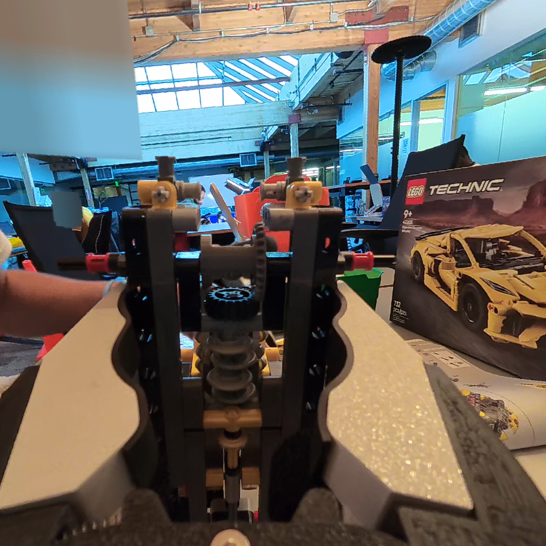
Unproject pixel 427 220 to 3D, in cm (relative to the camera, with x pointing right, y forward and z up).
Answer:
(23.7, 59.6, 7.3)

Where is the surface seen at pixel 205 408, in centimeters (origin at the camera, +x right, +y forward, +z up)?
(-2.9, 13.1, -5.6)

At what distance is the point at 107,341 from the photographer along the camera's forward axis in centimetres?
9.0

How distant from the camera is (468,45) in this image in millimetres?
5456

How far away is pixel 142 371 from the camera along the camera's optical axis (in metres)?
0.117

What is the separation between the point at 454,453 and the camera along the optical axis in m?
0.067

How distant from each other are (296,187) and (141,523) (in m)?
0.102

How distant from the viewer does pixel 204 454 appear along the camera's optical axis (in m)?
0.130

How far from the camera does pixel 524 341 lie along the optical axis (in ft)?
1.488

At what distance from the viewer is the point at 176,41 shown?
476.0 centimetres

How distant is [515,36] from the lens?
474.8 cm

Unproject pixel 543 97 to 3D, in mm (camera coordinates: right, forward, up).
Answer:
(2977, 4594, 1891)

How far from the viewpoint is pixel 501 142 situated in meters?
5.102
